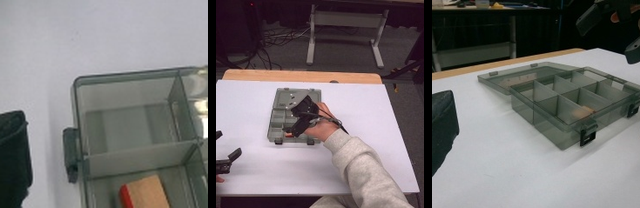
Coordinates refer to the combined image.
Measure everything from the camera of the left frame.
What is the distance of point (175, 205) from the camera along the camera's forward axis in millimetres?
200

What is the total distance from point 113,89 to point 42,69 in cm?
6.6

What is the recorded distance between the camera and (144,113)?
229 millimetres

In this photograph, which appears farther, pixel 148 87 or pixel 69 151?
pixel 148 87

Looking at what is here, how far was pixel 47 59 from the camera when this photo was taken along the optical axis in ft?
0.83

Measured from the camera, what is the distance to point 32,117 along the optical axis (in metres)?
0.23

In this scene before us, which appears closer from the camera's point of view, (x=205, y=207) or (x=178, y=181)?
(x=205, y=207)

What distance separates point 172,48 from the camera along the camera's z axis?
0.26m

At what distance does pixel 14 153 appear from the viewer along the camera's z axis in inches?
3.27

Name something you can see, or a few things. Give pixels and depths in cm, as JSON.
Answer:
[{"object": "black latch", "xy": [71, 153], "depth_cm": 18.4}]

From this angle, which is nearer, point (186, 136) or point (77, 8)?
point (186, 136)

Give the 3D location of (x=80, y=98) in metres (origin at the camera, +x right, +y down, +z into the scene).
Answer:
(-0.013, -0.004, 0.197)

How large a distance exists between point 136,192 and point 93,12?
6.06 inches

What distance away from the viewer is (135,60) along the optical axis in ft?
0.82

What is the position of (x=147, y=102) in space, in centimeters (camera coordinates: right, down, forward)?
(3.1, -0.1, 23.1)

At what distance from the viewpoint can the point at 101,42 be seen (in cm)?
25.9

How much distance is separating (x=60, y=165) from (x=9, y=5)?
0.14m

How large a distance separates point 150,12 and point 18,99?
5.05 inches
